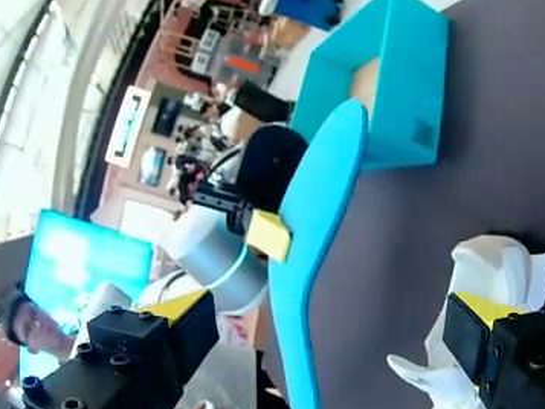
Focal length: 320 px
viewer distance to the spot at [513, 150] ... 324 mm
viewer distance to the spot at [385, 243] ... 553 mm
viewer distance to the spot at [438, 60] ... 462 mm
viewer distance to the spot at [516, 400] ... 51 mm
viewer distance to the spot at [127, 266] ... 1451 mm
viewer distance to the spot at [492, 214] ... 345 mm
